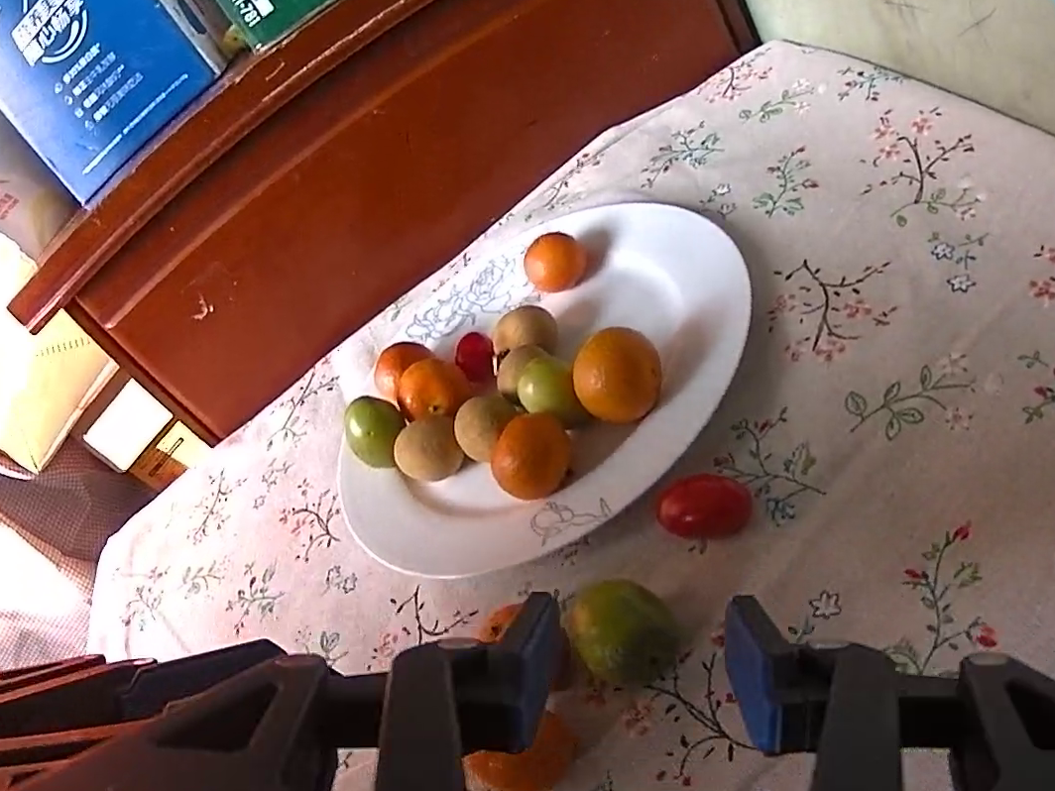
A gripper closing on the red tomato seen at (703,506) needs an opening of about 21 millimetres.
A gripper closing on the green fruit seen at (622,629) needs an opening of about 30 millimetres.
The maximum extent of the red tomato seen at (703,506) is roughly 31 millimetres.
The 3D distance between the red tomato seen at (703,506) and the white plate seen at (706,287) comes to 106 millimetres.
